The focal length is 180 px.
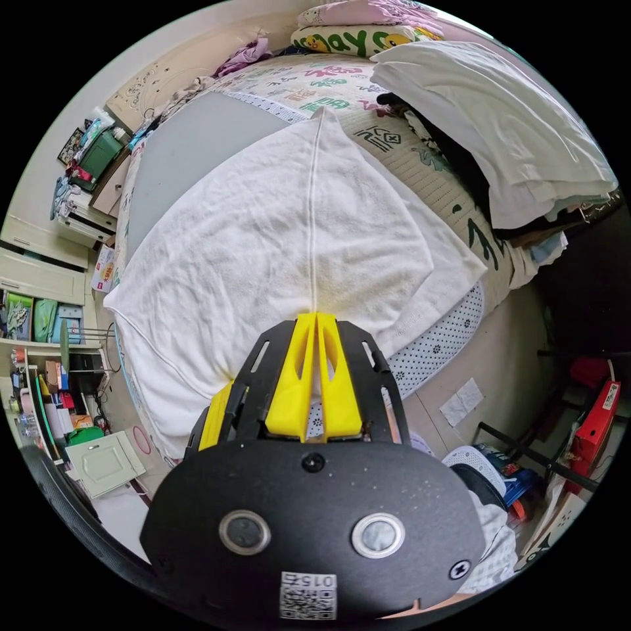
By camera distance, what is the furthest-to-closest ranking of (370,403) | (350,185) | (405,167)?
(405,167) → (350,185) → (370,403)

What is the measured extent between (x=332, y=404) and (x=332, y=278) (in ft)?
0.475

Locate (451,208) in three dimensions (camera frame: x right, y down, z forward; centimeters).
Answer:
(21.2, -17.6, 21.4)

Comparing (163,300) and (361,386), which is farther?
(163,300)

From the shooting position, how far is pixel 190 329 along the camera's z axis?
0.220m

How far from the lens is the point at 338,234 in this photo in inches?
7.47

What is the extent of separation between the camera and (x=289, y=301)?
0.644 ft

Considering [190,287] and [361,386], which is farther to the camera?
[190,287]

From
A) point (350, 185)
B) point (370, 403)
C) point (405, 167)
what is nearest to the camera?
point (370, 403)

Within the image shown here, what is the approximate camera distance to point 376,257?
178 millimetres

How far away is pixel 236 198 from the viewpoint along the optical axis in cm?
21.5

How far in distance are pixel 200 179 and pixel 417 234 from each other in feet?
1.356

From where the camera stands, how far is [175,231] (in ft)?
0.740

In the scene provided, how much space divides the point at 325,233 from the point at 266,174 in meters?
0.144

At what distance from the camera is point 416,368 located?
208 mm

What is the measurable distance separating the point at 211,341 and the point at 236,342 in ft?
0.126

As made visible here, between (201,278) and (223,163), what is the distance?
0.213 m

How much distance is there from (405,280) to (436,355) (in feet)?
0.377

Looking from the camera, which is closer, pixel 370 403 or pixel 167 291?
pixel 370 403

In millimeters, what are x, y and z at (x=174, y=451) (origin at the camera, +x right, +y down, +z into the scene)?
(-265, 245, 225)

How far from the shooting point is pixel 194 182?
0.886 ft

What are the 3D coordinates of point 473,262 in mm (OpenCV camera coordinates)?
(194, -71, 174)

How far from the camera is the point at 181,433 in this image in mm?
220
